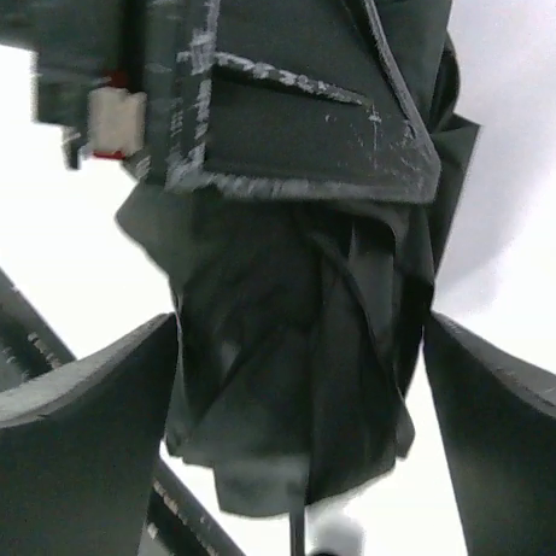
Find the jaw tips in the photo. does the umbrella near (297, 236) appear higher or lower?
higher

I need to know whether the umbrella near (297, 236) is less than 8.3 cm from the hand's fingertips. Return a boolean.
true

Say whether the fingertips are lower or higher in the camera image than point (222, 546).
higher

